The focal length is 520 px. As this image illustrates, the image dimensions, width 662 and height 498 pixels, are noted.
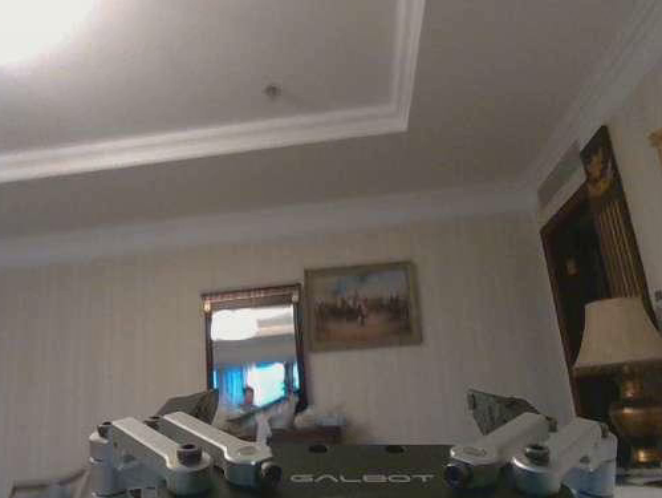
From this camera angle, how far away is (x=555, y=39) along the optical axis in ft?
8.180

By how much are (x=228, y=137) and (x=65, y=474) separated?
104.18 inches

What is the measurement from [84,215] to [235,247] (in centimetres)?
112.9

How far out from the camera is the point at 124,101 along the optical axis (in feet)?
9.124

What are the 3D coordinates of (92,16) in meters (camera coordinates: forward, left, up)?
(2.232, 1.018, 0.988)

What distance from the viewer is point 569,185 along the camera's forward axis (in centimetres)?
333.4

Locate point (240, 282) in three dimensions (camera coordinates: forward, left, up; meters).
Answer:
(3.930, 0.687, -0.254)

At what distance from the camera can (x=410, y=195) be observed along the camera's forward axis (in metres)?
4.056

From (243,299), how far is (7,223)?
1838 millimetres

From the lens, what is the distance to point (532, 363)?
11.888ft

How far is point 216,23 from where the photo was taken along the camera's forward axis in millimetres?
2337

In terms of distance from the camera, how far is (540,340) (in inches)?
144.45

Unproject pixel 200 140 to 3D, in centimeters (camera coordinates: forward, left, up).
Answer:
(314.4, 78.3, 65.2)

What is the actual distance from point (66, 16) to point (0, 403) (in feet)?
9.732

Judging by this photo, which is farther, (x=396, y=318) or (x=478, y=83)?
(x=396, y=318)

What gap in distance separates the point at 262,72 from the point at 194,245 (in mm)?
1766

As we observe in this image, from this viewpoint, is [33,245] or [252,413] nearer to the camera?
[252,413]

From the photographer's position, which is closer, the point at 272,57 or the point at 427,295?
the point at 272,57

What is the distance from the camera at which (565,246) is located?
3.687m

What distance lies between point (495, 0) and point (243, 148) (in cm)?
157.6

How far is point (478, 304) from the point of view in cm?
377.8
